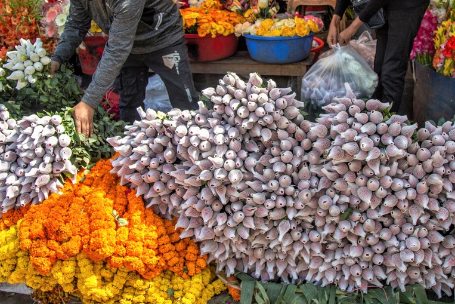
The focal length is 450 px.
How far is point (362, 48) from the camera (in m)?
3.246
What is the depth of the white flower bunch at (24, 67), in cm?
231.4
